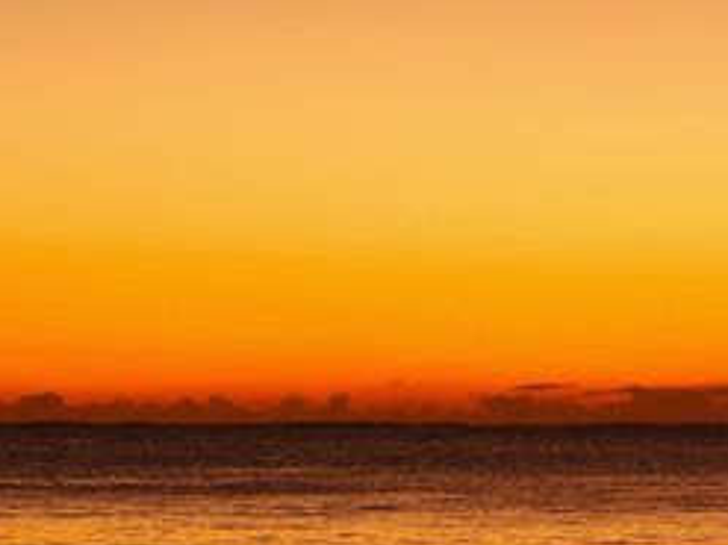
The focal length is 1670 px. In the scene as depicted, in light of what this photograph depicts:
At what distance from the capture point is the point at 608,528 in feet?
222

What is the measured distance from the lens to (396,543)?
60.3 m

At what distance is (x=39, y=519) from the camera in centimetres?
7250

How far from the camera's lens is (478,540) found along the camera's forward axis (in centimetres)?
6207
